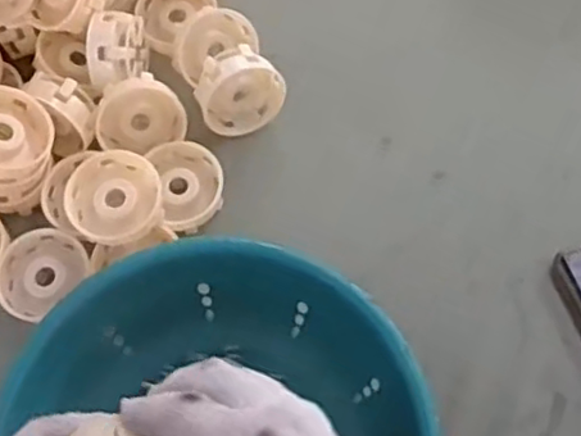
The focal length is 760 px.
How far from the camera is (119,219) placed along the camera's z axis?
1.794 ft

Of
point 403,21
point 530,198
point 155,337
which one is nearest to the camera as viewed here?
point 155,337

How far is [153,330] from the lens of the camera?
543mm

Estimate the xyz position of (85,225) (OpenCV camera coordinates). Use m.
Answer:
(-0.150, 0.005, 0.553)

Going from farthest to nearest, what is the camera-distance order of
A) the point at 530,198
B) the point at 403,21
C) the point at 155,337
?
the point at 403,21 > the point at 530,198 > the point at 155,337

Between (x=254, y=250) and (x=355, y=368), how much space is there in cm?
10.5

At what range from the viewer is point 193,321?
0.55 m

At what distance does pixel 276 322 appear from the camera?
549 mm

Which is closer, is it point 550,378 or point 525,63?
point 550,378

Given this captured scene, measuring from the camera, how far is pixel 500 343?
22.33 inches

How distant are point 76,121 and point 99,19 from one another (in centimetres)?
8.1

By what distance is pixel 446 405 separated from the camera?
0.55m

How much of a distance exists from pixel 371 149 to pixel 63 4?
0.27 meters

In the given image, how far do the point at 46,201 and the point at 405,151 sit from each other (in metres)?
0.29

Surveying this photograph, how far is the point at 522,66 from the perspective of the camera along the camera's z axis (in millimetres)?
677

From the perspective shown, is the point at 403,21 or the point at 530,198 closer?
the point at 530,198

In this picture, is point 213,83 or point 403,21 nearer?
point 213,83

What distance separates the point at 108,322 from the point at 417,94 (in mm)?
332

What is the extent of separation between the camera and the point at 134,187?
54.9cm

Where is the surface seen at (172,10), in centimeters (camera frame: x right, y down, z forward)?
(-10.2, -17.9, 65.3)

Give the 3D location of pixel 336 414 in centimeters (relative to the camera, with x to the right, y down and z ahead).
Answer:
(3.3, 14.0, 54.8)

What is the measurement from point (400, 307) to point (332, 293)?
8.9 centimetres

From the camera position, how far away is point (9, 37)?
608 millimetres
